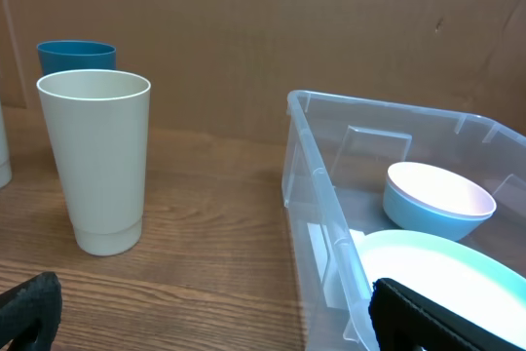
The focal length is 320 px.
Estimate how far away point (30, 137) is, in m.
0.526
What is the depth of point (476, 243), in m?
0.389
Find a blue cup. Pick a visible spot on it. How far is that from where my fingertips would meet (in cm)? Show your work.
Where the fingertips would meet: pixel (215, 288), depth ≈ 9.5 cm
Blue cup: pixel (75, 57), depth ≈ 34.5 cm
Ahead = object depth - fingertip depth = 34.5 - 9.5 = 25.0 cm
Right of the fingertips ≈ -15.6 cm
Down from the fingertips ≈ -16.5 cm
Straight-line distance = √(ahead² + right² + down²) = √(25.0² + (-15.6)² + (-16.5)²) = 33.8 cm
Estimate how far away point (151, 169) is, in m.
0.481
